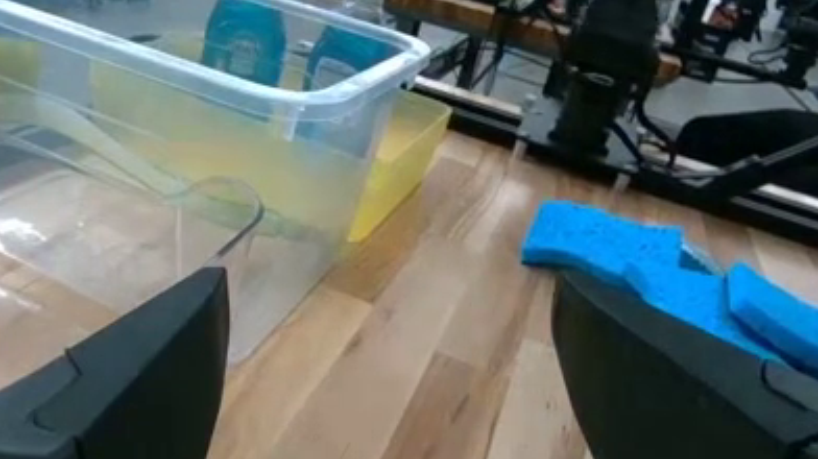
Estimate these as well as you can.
Turn the image a quarter turn counterclockwise. Which of the blue sponge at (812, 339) or the bottle at (247, 30) would then be further right?
=> the blue sponge
If the picture were flipped upside down, would the bottle at (247, 30) be below the blue sponge?
=> yes
Which has fewer pixel columns between it and the image's right edge: the bottle at (247, 30) or the blue sponge?
=> the blue sponge
If grasping right here misses the bottle at (247, 30), should the retry be further to the right or left in the camera view?
=> left
Using clock directions with 12 straight ahead, is the blue sponge nearer 3 o'clock or 9 o'clock for someone in front of the camera facing it?
=> 9 o'clock
